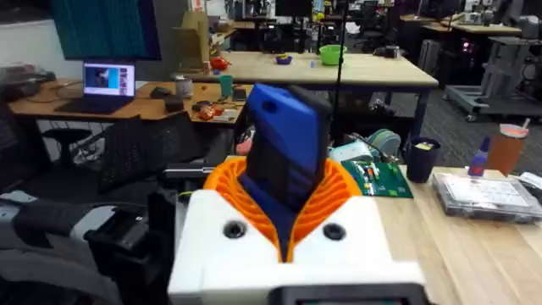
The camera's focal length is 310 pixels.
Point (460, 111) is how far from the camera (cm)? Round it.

351 cm

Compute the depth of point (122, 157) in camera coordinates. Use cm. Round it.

91 cm

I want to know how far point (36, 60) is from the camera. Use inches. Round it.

91 in

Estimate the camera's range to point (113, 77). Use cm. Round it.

174 cm

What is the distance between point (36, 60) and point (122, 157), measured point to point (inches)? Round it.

81 in

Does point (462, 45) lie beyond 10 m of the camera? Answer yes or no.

no

